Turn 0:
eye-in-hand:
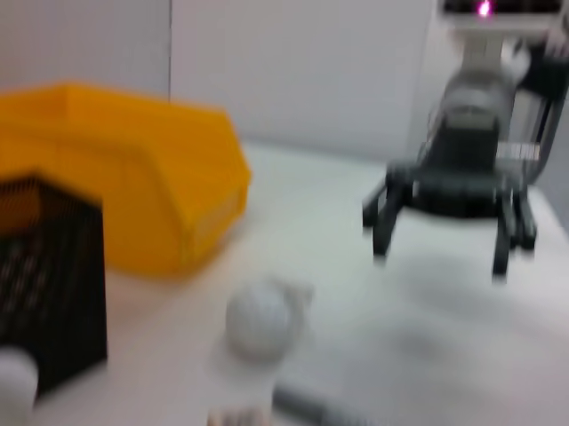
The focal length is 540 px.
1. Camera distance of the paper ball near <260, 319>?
0.355 m
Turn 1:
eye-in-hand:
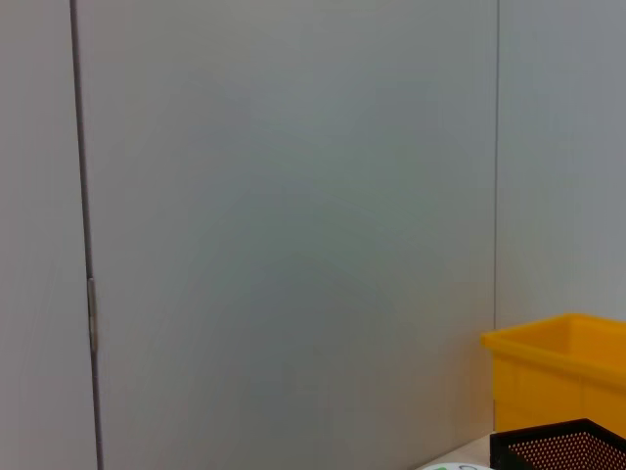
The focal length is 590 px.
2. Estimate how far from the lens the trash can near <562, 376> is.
0.480 m
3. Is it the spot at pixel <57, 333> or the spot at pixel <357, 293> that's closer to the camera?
the spot at pixel <57, 333>
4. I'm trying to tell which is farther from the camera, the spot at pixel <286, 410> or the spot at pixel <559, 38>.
the spot at pixel <559, 38>
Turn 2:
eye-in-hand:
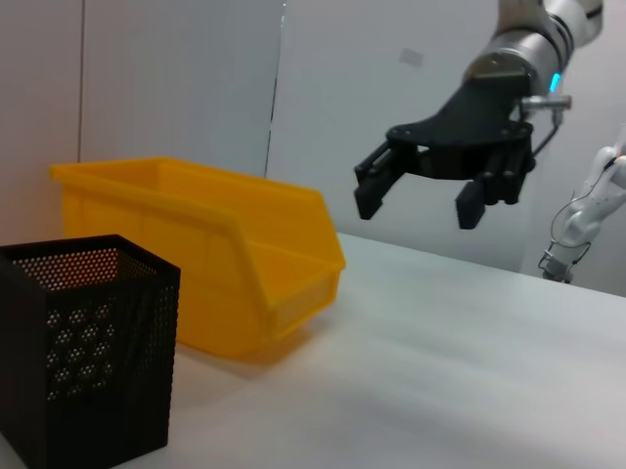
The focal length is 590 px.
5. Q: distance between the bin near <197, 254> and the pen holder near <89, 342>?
0.152 m
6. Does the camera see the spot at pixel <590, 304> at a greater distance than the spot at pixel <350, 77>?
no
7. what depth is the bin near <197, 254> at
0.438 m
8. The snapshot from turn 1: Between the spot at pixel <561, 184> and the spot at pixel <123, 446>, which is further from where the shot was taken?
the spot at pixel <561, 184>
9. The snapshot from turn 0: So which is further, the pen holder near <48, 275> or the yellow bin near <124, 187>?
the yellow bin
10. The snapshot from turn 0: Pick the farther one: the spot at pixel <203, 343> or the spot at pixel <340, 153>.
the spot at pixel <340, 153>
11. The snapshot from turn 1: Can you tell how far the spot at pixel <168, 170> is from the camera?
0.383 m
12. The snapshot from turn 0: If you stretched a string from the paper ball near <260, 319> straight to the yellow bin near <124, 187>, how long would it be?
0.162 m
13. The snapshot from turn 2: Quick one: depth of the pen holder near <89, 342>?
0.293 m
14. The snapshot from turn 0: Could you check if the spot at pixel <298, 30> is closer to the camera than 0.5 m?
no
